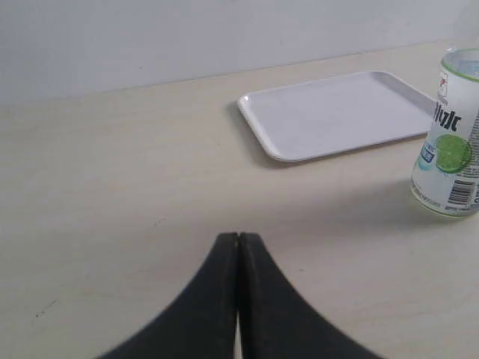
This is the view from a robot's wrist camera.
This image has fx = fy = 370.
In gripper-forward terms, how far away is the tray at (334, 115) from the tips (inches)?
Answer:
16.5 inches more.
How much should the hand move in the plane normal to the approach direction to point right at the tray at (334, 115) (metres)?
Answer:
Shift 0.137 metres to the right and 0.050 metres down.
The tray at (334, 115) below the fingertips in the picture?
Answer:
No.
